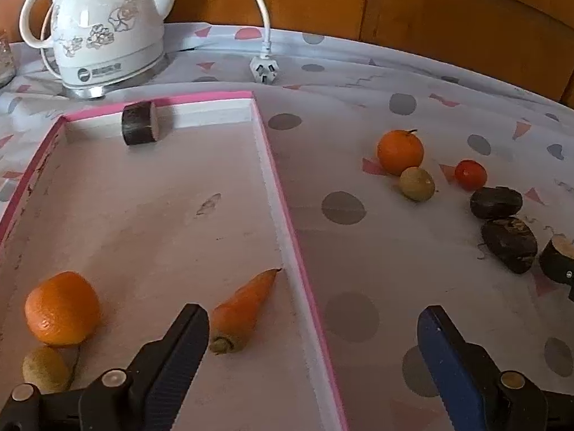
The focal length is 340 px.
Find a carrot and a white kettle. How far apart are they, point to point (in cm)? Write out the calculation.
Carrot: pixel (244, 307), depth ≈ 15.3 cm
White kettle: pixel (108, 33), depth ≈ 28.3 cm
Offset in the image plane ≈ 30.2 cm
Depth offset = 28.3 - 15.3 = 13.0 cm
Total distance = √(offset in the image plane² + depth offset²) = √(30.2² + 13.0²) = 32.9 cm
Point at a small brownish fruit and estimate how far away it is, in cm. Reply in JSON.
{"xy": [45, 367], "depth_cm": 10.9}
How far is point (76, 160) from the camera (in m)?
0.24
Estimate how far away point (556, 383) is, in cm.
15.4
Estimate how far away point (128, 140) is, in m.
0.24
